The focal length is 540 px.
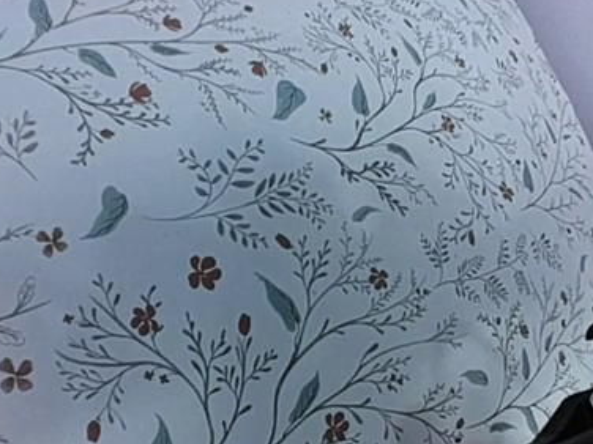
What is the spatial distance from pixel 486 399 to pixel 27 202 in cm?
28.1

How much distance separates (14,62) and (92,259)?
10.0 centimetres

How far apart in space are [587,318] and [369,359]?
10.69 inches

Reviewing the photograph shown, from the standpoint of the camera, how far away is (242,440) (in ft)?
0.704

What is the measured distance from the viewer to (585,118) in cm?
62.8

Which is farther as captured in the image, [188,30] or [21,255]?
[188,30]

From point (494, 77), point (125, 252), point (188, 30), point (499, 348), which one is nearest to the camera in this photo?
point (125, 252)

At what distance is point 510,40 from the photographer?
54.5cm

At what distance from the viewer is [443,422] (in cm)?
28.3

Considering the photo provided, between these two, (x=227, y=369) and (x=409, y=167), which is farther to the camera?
(x=409, y=167)

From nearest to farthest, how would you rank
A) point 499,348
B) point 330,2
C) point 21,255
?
point 21,255 → point 499,348 → point 330,2

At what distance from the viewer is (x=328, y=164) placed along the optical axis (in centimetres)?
30.6

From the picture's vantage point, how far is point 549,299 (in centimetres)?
39.7

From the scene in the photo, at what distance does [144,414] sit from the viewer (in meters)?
0.196

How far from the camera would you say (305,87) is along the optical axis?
1.046 feet

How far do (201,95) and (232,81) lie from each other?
0.95 inches

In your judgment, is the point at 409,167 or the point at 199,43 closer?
the point at 199,43

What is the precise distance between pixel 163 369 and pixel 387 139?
21.1 cm

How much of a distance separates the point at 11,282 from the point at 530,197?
402 mm

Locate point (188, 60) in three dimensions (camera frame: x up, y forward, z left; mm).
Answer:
(86, 275, 58)

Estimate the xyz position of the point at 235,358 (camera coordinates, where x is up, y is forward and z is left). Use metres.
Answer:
(-0.059, 0.228, 0.027)

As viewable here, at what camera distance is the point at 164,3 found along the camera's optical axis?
0.280 m

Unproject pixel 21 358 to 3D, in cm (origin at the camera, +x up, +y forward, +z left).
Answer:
(-4.8, 17.8, 10.3)
